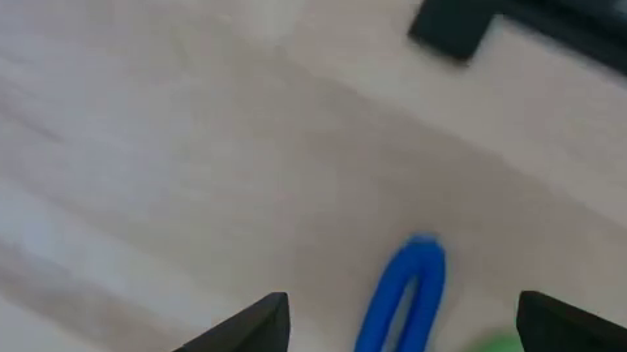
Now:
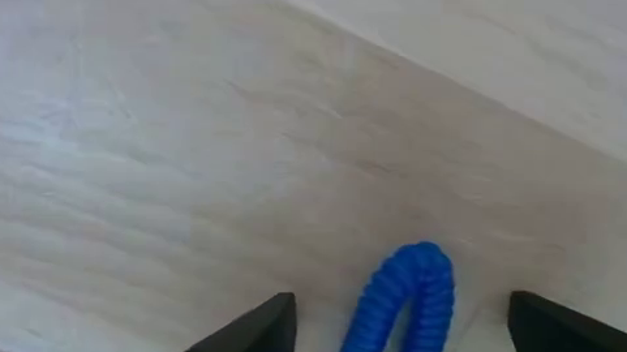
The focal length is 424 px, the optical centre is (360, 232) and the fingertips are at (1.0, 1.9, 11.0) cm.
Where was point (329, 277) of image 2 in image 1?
[354, 258]
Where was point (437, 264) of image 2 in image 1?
[434, 253]
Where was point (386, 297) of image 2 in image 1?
[398, 277]
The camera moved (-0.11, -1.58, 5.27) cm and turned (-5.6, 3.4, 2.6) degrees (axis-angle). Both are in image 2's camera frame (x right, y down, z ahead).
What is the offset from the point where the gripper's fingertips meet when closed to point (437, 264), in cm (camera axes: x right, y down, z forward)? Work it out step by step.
Same point in image 1: (434, 253)
Lens distortion: small
Without the rotation = (434, 253) rotated by (5.6, -3.4, -2.6) degrees = (408, 209)
Parallax in y = 209 - 264 = -55 px
Pixels from centre = 209 - 232 = -23 px
Depth = (focal length · move down - pixels from centre · move ahead) / parallax = (424 · (-1.58) - (-23) · 5.27) / (-55) = (-669.92 - (-121.21)) / (-55) = -548.71 / (-55) = 10.0 cm
Right of the camera = (x - centre x) · depth / focal length = (437 - 360) · 10.0 / 424 = 1.8 cm
Down from the camera = (y - centre y) · depth / focal length = (264 - 232) · 10.0 / 424 = 0.8 cm
Offset = (right, down, depth) - fingertips = (1.8, 0.8, 10.0) - (1.0, 1.9, 11.0) = (0.8, -1.1, -1.0) cm
Between the fingers? maybe
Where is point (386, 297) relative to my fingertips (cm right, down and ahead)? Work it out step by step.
Same point in image 1: (398, 277)
Lens distortion: small
Without the rotation = (398, 277) rotated by (5.6, -3.4, -2.6) degrees = (374, 234)
Parallax in y = 234 - 297 = -63 px
Pixels from centre = 234 - 232 = 2 px
Depth = (focal length · move down - pixels from centre · move ahead) / parallax = (424 · (-1.58) - 2 · 5.27) / (-63) = (-669.92 - 10.54) / (-63) = -680.46 / (-63) = 10.8 cm
Right of the camera = (x - centre x) · depth / focal length = (386 - 360) · 10.8 / 424 = 0.7 cm
Down from the camera = (y - centre y) · depth / focal length = (297 - 232) · 10.8 / 424 = 1.7 cm
Offset = (right, down, depth) - fingertips = (0.7, 1.7, 10.8) - (1.0, 1.9, 11.0) = (-0.3, -0.2, -0.2) cm
Between the fingers? yes
